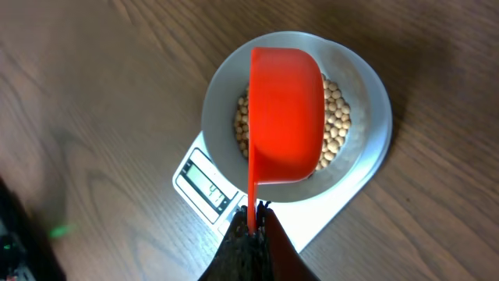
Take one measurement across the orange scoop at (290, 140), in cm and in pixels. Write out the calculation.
Physical size ~ 2.8 cm
Edges: (250, 140), (321, 141)
Size in pixels = sqrt((321 - 250)**2 + (141 - 140)**2) = 71 px
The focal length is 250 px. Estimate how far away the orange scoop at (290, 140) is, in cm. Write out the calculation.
Depth = focal length * physical size / size in pixels = 250 * 2.8 / 71 = 9.9 cm
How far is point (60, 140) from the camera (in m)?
0.398
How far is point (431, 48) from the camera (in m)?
0.211
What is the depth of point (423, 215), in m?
0.211
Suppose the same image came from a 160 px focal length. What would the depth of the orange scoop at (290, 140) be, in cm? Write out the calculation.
Depth = focal length * physical size / size in pixels = 160 * 2.8 / 71 = 6.3 cm
